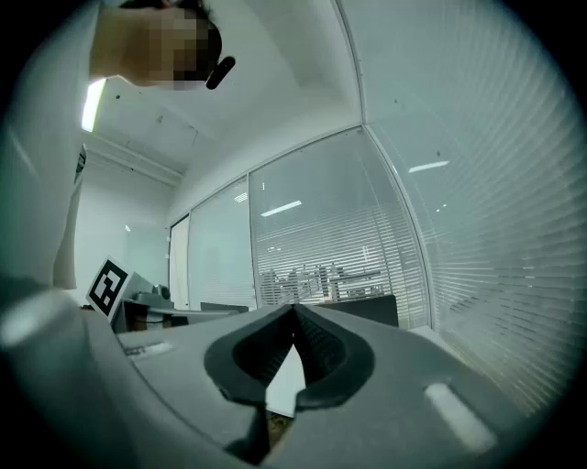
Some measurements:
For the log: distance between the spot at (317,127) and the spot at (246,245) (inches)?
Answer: 53.6 inches
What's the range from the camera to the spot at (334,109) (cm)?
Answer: 119.7 centimeters
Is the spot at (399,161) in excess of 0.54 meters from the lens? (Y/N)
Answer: Y
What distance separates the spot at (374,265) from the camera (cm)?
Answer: 77.7 centimeters
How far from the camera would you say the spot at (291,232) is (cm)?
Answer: 105.7 centimeters
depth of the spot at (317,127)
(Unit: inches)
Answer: 47.5 inches
